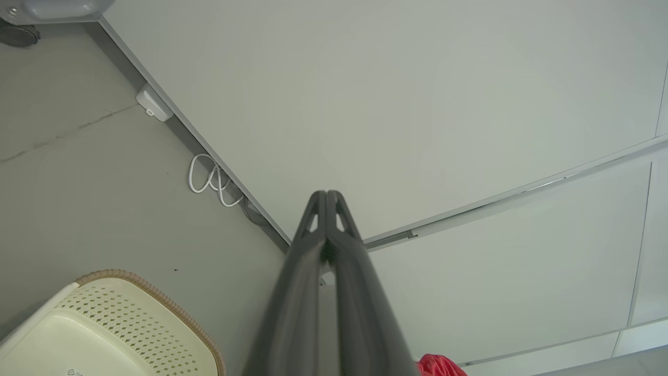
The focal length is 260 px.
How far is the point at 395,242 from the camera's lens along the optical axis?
0.940 metres

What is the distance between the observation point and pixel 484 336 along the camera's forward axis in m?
1.245

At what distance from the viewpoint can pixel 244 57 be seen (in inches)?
23.89

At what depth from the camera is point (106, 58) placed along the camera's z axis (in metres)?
0.615

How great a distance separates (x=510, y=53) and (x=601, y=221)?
0.710m

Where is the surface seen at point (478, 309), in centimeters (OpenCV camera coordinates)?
(64.8, 57.9, 112.8)

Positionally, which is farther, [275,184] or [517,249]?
[517,249]

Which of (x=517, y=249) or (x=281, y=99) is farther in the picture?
(x=517, y=249)

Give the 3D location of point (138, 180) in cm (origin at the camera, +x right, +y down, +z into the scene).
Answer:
(-45.8, 0.0, 57.9)

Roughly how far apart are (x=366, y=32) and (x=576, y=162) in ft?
2.372

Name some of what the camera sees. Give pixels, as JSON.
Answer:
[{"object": "clothing", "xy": [441, 365]}]

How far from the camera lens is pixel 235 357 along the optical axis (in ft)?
2.050

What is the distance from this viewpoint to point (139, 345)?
422 mm

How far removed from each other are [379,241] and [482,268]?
0.424 metres

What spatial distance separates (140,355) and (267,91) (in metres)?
0.605

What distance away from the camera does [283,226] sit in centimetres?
90.6

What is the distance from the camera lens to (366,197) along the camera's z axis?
828 mm

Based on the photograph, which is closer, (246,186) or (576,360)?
(246,186)
